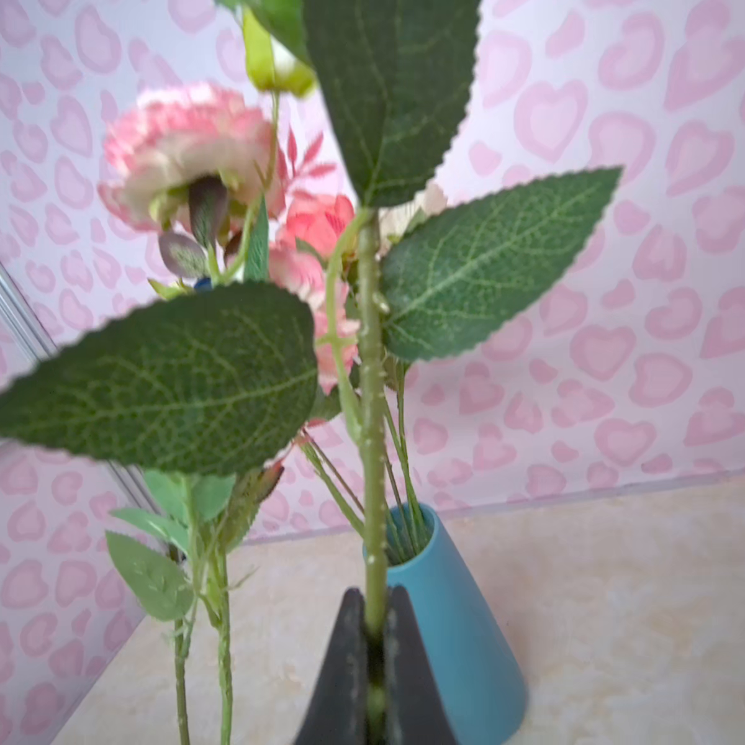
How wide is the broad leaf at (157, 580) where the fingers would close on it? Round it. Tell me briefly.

Approximately 3 centimetres.

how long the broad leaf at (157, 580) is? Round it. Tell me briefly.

5 centimetres.

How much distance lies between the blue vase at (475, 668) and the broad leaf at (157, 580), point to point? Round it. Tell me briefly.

The distance is about 28 centimetres.

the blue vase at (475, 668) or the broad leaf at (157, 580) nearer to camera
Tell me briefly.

The broad leaf.

